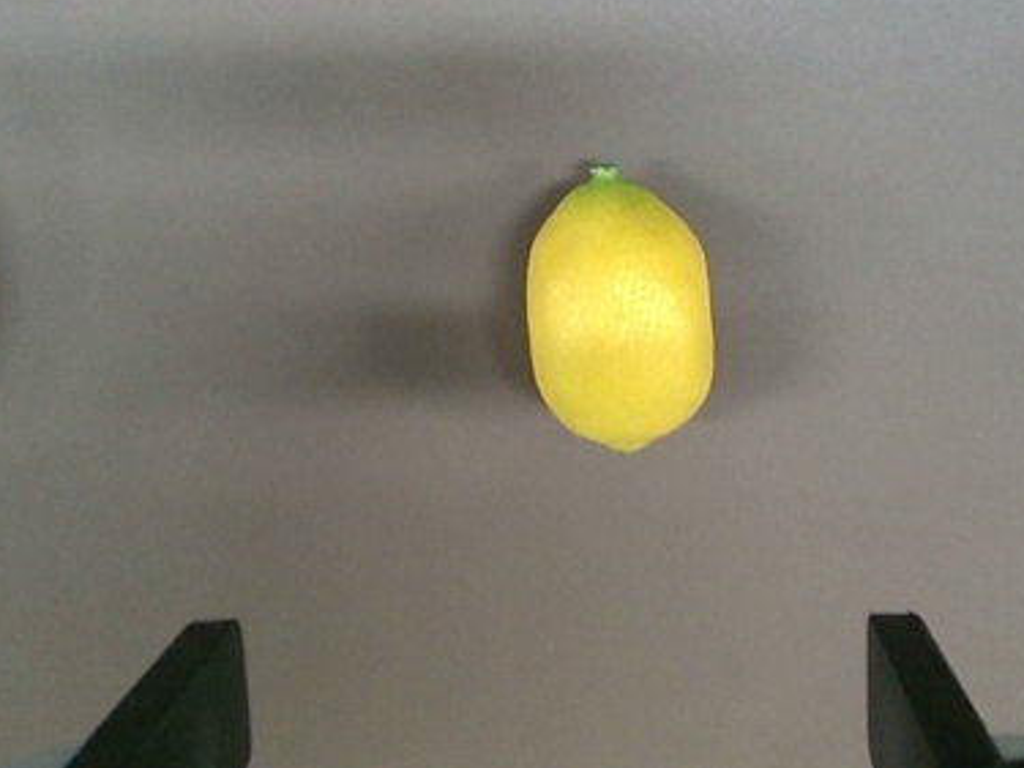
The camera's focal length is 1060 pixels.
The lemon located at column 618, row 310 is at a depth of 31 centimeters.
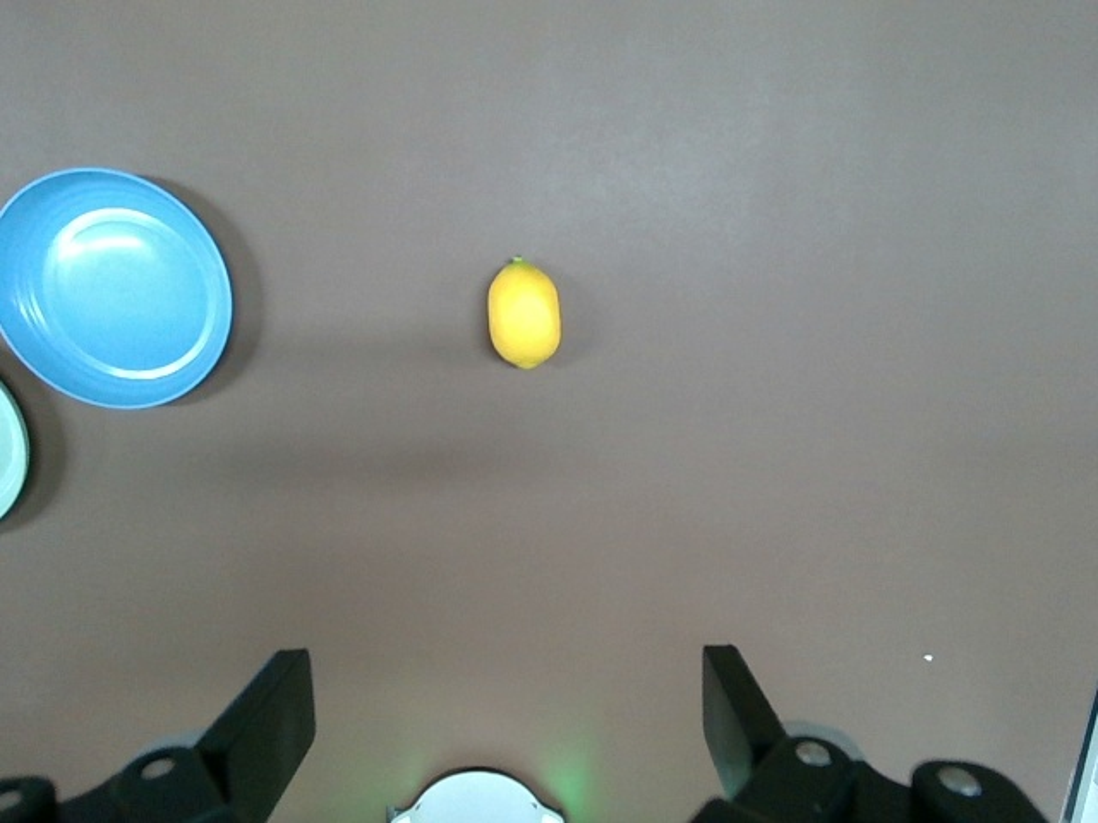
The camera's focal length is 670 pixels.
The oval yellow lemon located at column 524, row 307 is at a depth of 53 centimeters.
